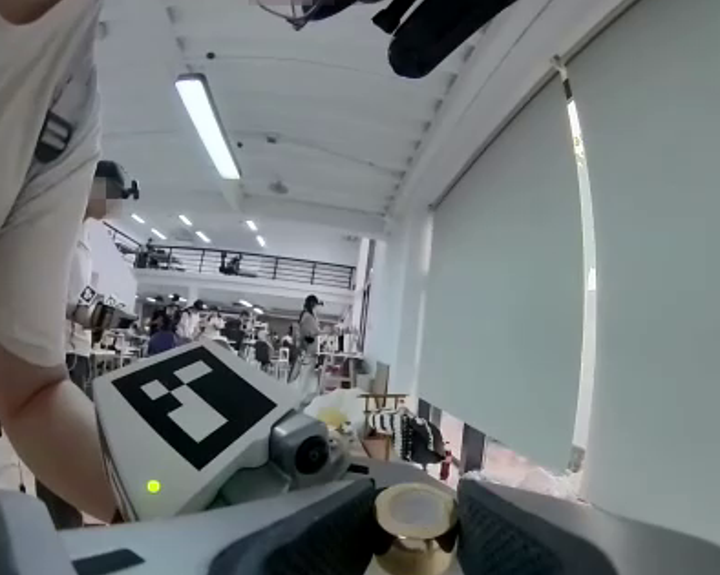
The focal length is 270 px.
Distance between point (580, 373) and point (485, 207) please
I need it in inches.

48.2 in

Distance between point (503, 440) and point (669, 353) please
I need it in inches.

32.7 in

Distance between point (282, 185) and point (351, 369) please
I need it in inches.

95.0 in

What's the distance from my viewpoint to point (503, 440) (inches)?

40.3 in

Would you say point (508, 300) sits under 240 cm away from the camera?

yes

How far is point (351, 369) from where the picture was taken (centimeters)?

371.4 cm

